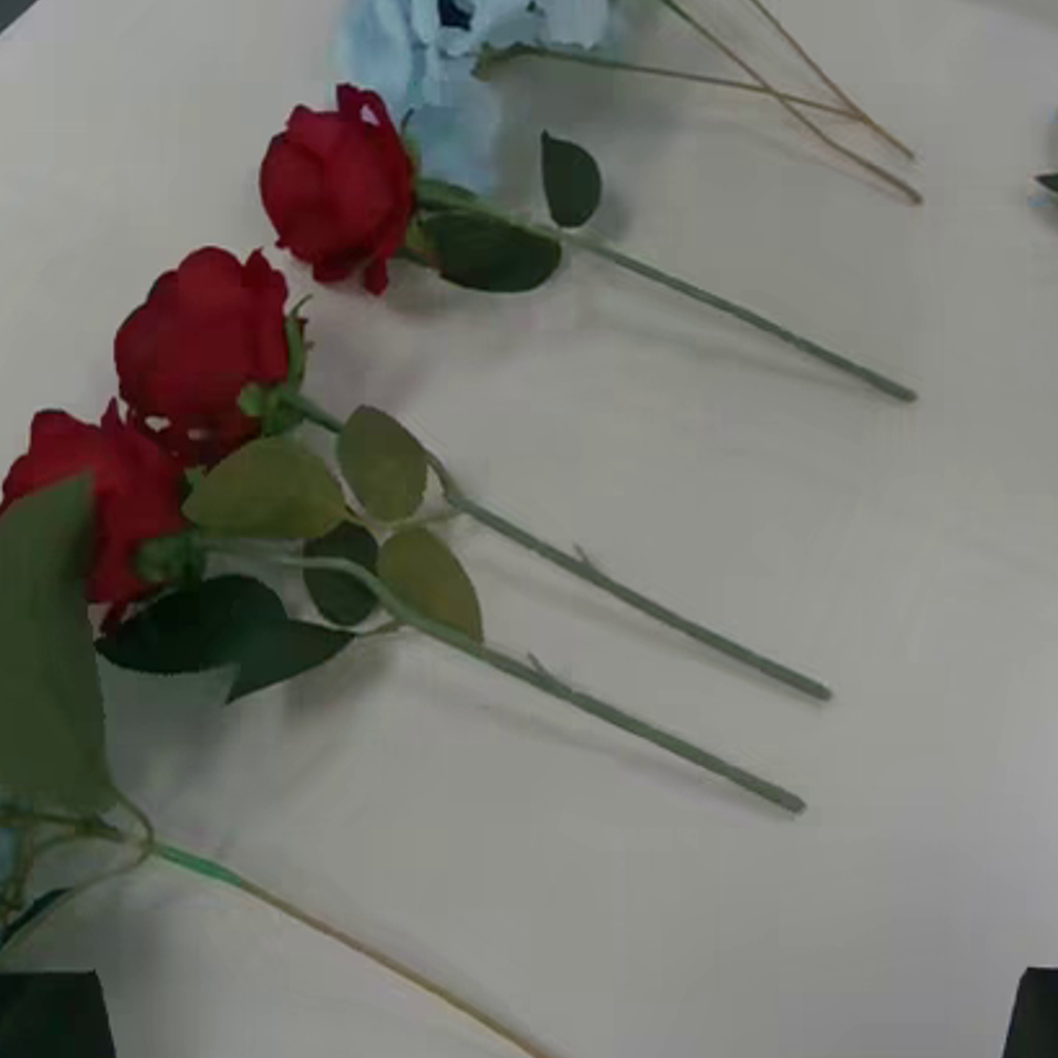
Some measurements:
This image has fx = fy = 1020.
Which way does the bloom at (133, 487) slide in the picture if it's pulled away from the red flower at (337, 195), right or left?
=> Left.
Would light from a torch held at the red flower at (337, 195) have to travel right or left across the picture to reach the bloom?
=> Left.
